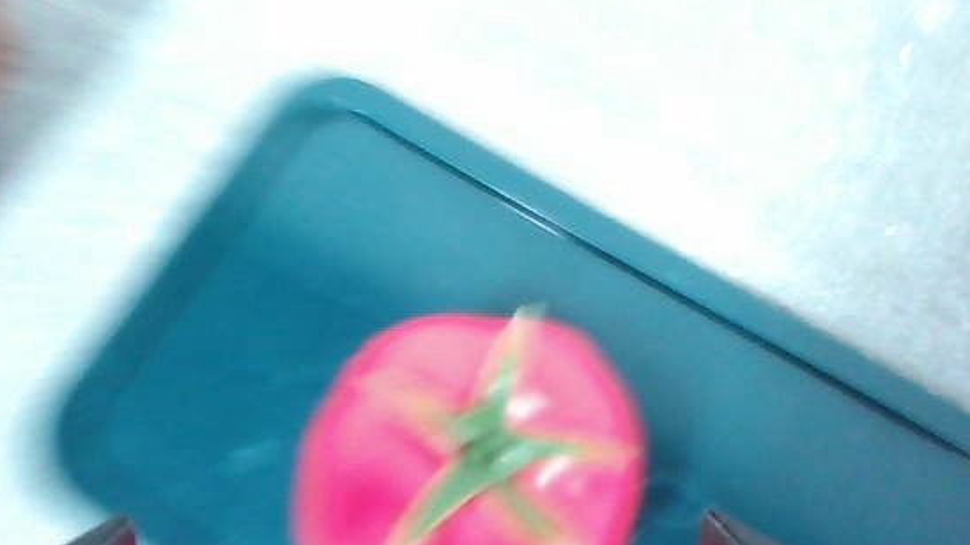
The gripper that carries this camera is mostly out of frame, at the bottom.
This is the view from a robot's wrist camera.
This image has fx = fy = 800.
31 cm forward along the gripper axis — would that still leave it short of the tray near (192, 368)?

No.

If the gripper moves 6.5 cm in the direction it points, is it still short of the tomato near (468, 487), or not?

No.

Where is the tomato near (468, 487) left-right relative to the gripper fingers, and how far?

1 cm to the right.

Is the tray near (192, 368) found on the right side of the jaws from the camera's view?

No.

